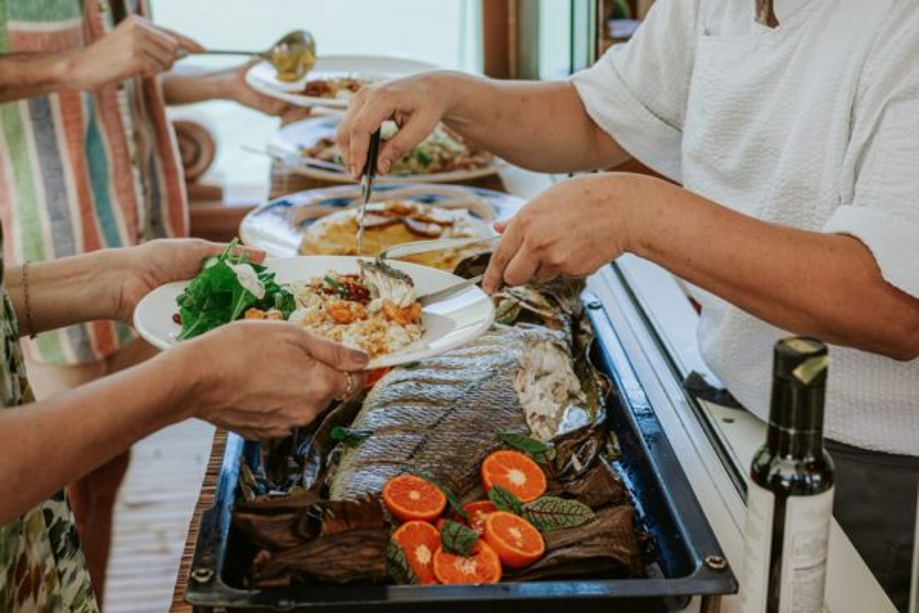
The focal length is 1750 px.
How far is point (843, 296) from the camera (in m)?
1.10
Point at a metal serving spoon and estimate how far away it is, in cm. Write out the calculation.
Position in the image: (279, 54)
Opposite edges: (178, 54), (314, 55)
Size in the image = sqrt((314 - 178)^2 + (55 - 54)^2) = 136 px
Physical size: about 16.5 cm
Depth = focal length * physical size / size in the image = 1750 * 16.5 / 136 = 212.3 cm
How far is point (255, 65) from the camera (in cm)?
216.5
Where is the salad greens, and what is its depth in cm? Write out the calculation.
Position in the image: (228, 293)
Opposite edges: (179, 307), (274, 281)
Size in the image = sqrt((274 - 179)^2 + (307 - 281)^2) = 98 px
Physical size: about 6.8 cm
Depth = focal length * physical size / size in the image = 1750 * 6.8 / 98 = 121.4 cm
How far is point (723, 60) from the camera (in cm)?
128.6
